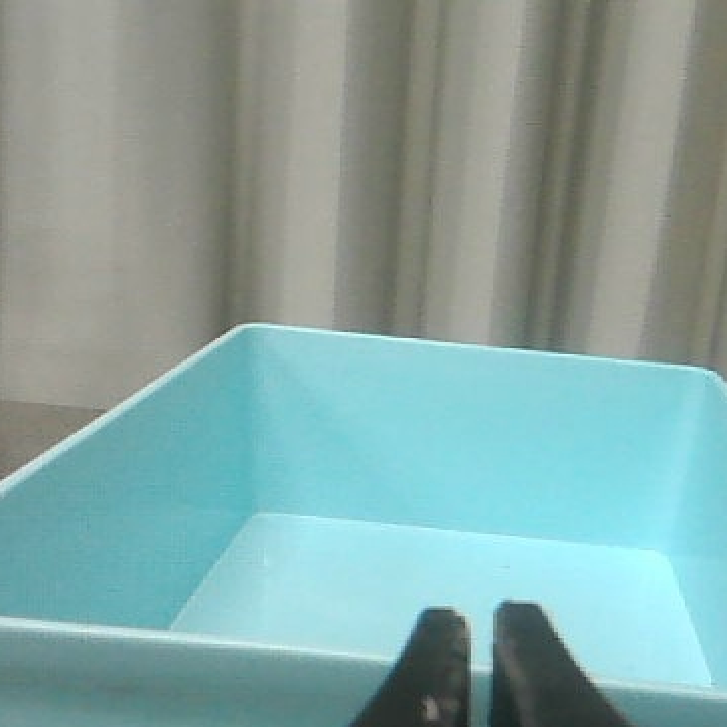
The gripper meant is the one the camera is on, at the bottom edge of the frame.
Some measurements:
### Does the extended centerline of the gripper come within 4 centimeters of the box at pixel x=129, y=643?
no

### How far ahead along the tool axis is the box at pixel x=129, y=643 from the TCP? Measure in cm.
7.7 centimeters

